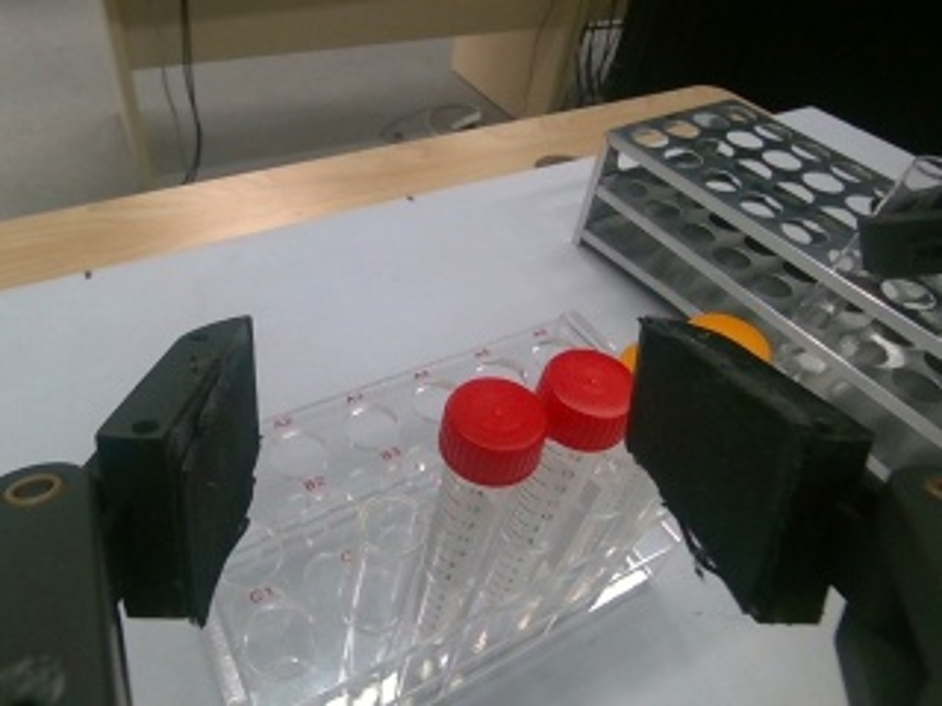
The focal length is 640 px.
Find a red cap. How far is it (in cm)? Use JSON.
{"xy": [496, 425], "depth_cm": 12.5}
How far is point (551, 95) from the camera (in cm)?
178.6
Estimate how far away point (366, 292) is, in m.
0.348
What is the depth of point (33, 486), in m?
0.071
